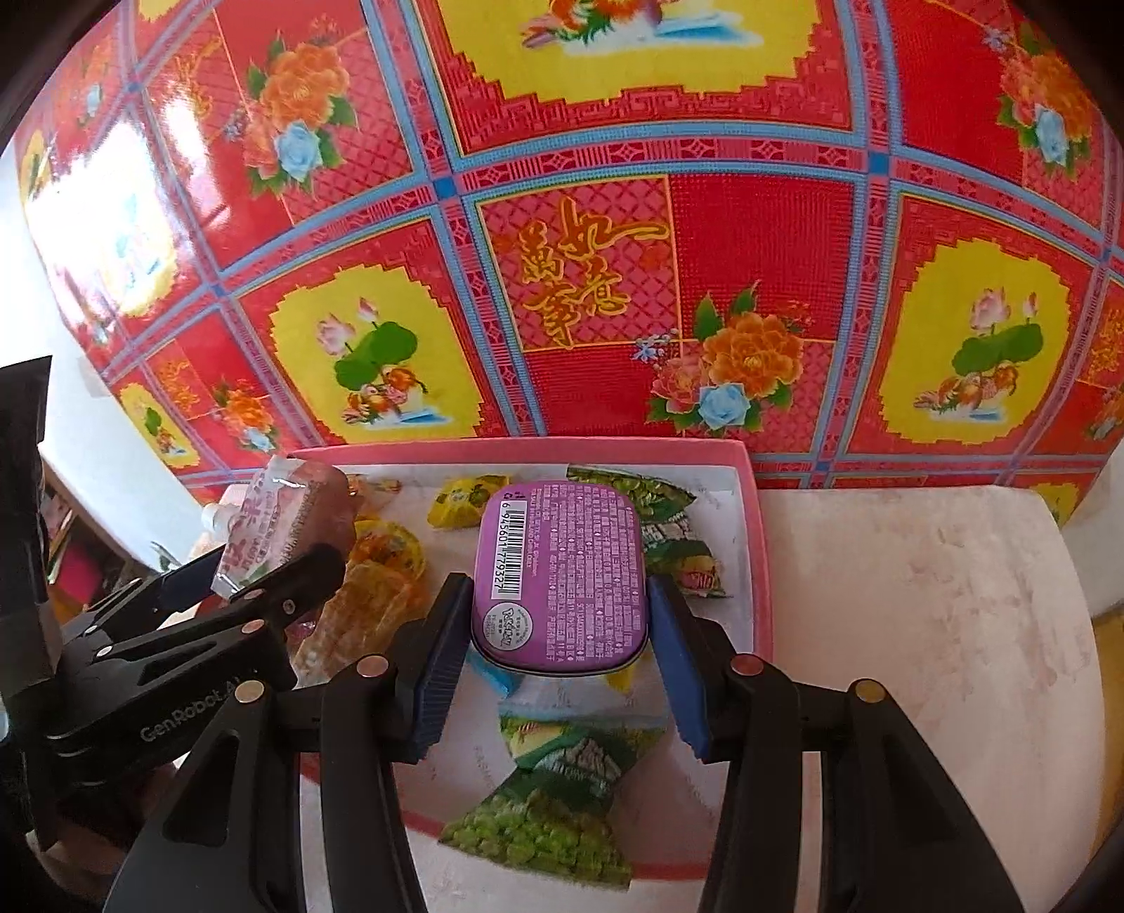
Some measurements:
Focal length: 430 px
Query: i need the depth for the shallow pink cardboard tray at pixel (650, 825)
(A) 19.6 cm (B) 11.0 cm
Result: (B)
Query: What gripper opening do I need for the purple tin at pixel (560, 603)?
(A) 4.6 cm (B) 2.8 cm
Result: (A)
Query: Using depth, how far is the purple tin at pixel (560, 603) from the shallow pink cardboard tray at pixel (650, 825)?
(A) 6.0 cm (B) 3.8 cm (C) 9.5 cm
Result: (C)
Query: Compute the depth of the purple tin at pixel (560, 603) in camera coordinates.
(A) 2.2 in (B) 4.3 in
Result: (B)
